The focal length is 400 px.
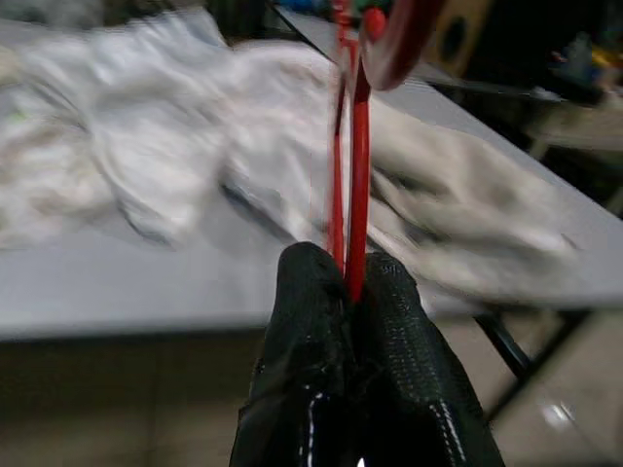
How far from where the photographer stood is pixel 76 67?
1.167 ft

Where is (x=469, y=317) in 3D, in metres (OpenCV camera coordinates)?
(0.129, 0.069, 0.312)

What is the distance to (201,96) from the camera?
38.8 cm

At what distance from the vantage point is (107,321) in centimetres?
23.9

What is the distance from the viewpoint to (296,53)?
17.80 inches

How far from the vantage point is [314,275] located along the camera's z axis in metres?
0.073

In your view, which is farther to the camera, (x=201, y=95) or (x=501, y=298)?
(x=201, y=95)

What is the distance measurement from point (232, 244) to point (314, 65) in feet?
0.834

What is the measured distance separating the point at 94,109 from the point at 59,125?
0.033 meters

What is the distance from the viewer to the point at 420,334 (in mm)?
63

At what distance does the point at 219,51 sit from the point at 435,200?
260mm

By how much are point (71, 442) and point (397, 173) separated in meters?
0.875

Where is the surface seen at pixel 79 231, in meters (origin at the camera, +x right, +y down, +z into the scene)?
(-0.170, 0.000, 0.297)

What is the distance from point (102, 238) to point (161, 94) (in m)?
0.154

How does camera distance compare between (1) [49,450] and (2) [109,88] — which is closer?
(2) [109,88]

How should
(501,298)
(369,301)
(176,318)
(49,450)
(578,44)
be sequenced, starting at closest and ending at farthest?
(369,301)
(176,318)
(501,298)
(49,450)
(578,44)

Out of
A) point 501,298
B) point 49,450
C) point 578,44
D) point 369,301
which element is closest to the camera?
point 369,301

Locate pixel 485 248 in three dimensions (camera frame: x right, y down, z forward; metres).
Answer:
(0.139, 0.014, 0.308)

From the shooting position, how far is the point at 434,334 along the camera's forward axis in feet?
0.214

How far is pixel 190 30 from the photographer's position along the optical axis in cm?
38.1

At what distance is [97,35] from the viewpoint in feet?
1.213

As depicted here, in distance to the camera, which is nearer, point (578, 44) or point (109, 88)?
point (109, 88)

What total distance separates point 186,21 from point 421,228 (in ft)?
0.966
